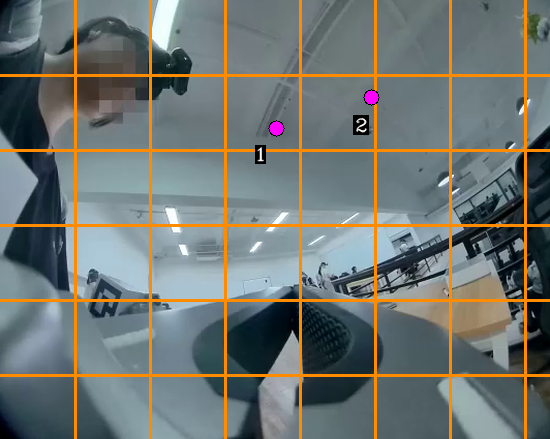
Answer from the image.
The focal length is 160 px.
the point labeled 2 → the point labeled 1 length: 6.7 feet.
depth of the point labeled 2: 7.3 feet.
